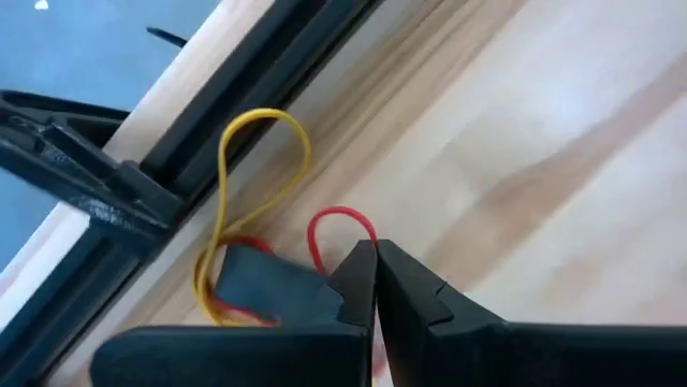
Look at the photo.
how far is the surface at (531, 224) from the surface at (81, 171) in real life 15.0 centimeters
What depth would a depth sensor at the camera report for the surface at (219, 314)? 13.7 centimeters
Which lies at a shorter distance from the camera: the surface at (164, 310) or the surface at (484, 19)? the surface at (484, 19)
What distance is there between the surface at (219, 314) and the surface at (304, 132)? 7.9 centimeters
Distance, the surface at (484, 19) to the surface at (224, 76)? 8.9 centimeters
I want to know how far the surface at (224, 76) is from the camera. 11.1 centimeters
